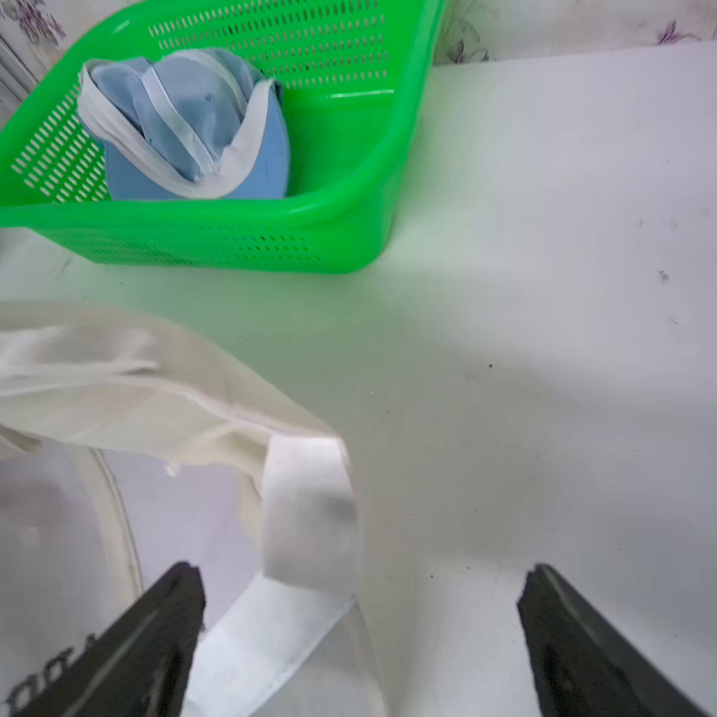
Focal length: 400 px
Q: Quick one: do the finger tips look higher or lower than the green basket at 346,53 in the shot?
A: lower
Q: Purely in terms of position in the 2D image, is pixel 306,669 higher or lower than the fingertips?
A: lower
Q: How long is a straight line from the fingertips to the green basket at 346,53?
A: 40.7 cm
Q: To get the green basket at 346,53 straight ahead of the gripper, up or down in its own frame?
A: up
